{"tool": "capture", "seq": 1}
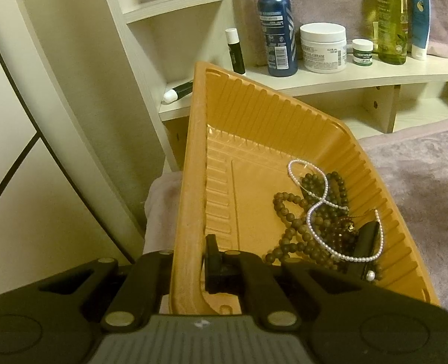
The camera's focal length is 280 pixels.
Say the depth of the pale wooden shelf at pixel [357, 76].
31.2cm.

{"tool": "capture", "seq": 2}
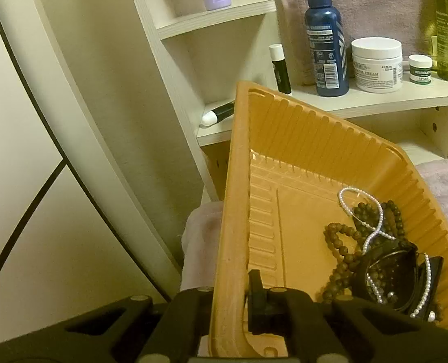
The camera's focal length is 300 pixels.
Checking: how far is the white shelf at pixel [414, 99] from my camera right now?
29.0cm.

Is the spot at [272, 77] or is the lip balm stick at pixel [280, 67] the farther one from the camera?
The spot at [272, 77].

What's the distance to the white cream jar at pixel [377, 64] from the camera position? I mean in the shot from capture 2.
29.4cm.

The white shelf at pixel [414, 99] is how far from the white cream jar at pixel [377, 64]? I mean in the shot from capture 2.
5.9cm.

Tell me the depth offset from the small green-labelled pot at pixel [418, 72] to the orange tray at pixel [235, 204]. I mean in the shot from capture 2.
-16.0cm.

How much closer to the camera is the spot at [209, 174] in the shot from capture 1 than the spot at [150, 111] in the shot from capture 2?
17.9cm.

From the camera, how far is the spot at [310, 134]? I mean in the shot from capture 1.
33.1cm.

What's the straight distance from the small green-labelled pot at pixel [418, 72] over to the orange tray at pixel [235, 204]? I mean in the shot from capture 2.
32.5cm.

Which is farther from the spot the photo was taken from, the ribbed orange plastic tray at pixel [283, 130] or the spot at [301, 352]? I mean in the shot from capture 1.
The ribbed orange plastic tray at pixel [283, 130].

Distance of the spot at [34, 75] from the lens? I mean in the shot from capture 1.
31.3cm.

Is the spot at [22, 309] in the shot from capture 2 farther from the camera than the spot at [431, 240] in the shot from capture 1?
Yes.

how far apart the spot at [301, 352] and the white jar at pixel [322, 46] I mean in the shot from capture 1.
34.3cm.

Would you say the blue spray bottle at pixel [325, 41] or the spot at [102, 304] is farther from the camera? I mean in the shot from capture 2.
The spot at [102, 304].

